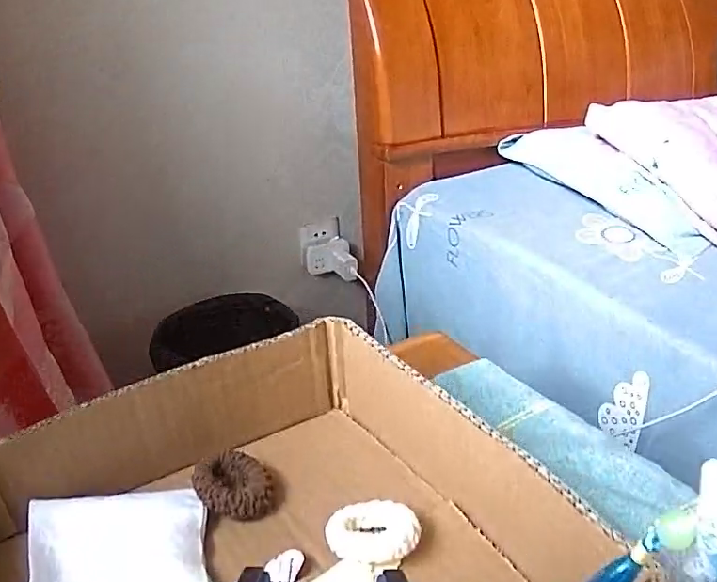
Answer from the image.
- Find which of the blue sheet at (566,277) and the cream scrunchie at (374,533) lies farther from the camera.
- The blue sheet.
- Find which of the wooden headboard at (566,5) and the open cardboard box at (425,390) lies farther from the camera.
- The wooden headboard.
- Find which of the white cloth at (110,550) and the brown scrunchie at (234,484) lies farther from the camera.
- The brown scrunchie.
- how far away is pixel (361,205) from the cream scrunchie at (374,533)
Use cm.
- 111.8 centimetres.
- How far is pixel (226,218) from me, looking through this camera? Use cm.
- 124.3 centimetres.
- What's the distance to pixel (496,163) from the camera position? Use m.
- 1.261 metres.
